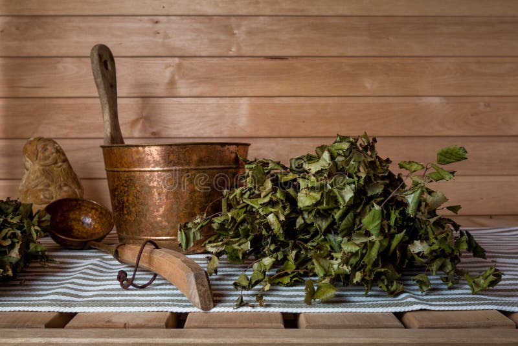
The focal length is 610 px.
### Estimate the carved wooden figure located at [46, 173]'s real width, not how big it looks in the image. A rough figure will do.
123 millimeters

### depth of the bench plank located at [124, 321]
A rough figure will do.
731 millimeters

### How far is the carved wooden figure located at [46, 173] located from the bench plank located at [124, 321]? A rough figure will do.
519 millimeters

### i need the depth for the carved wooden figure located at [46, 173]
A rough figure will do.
1156 millimeters

